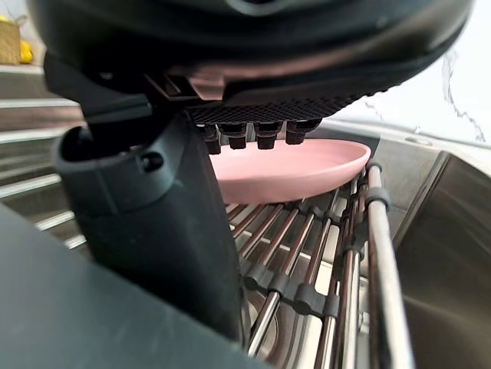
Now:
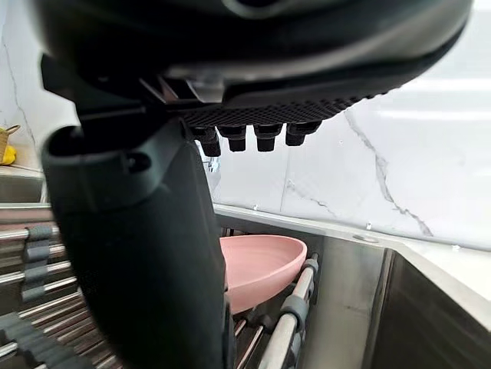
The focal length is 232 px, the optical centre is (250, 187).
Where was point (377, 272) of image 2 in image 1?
[425, 173]
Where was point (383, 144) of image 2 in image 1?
hidden
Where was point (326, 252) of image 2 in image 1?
[375, 153]
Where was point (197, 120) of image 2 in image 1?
on the gripper
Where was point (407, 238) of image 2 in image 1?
[456, 143]
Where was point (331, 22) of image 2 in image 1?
on the gripper
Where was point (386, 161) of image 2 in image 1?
[457, 53]
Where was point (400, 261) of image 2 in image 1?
[456, 163]
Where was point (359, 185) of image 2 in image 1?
[418, 83]
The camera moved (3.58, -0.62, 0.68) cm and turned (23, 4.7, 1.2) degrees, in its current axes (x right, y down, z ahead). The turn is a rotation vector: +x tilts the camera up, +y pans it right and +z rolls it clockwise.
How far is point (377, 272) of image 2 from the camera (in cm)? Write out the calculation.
In image 1: (425, 173)
Lens distortion: small
With the camera's turn undone = (425, 173) rotated by (-23, -4.7, -1.2) degrees = (406, 264)
Shift in x = 406 − 377 = 29 px
Pixels from centre = 406 − 250 = 156 px
Depth = (focal length × move right − pixels from centre × move ahead) / shift = (232 × 3.58 − 156 × 0.68) / 29 = (830.56 − 106.08) / 29 = 724.48 / 29 = 25.0 cm
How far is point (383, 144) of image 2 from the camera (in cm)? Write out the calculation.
In image 1: hidden, so can't triangulate
Depth by eye ≈ 40.8 cm
